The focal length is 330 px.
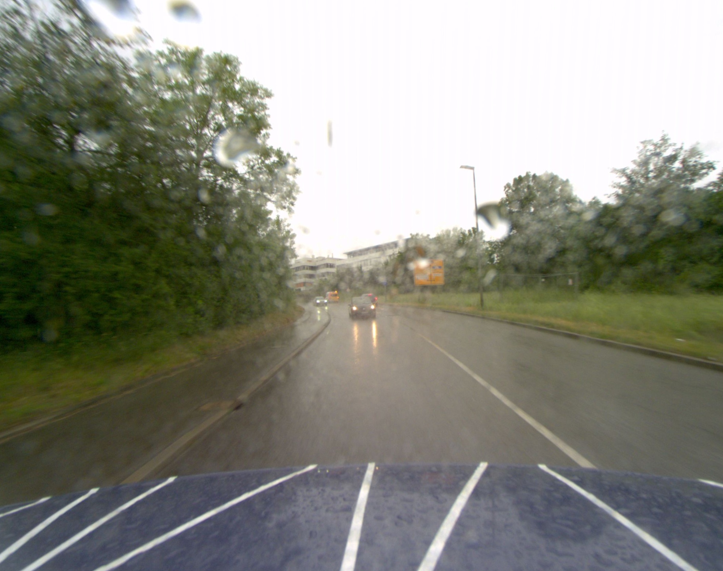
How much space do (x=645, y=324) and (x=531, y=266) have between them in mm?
36014

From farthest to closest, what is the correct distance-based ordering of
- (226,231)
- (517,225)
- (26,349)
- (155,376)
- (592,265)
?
(517,225) > (592,265) > (226,231) > (26,349) > (155,376)

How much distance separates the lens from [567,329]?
977 centimetres

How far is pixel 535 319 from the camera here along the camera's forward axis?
12.5 metres

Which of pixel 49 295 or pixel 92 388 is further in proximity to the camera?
pixel 49 295

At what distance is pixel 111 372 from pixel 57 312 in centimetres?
265

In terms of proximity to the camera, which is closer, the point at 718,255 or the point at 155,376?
the point at 155,376

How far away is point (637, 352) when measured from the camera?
668cm

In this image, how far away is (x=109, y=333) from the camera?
27.1 feet

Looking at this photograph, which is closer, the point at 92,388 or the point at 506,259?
the point at 92,388

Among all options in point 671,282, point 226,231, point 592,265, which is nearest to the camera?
point 226,231

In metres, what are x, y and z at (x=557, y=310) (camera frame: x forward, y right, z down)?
(12.29, 7.47, 0.95)

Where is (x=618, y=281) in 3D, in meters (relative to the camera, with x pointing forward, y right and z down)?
(23.59, 18.80, -0.26)

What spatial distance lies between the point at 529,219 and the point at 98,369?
40401 millimetres

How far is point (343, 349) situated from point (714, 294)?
63.4ft

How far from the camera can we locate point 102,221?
8.50 meters

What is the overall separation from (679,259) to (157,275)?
88.7 feet

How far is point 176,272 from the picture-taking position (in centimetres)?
933

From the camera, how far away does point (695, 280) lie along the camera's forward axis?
17642 millimetres

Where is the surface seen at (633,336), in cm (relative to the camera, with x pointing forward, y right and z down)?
(812, 692, 129)

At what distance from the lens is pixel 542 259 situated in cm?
3570

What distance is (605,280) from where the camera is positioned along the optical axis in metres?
25.2

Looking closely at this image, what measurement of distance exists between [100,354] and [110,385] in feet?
5.40
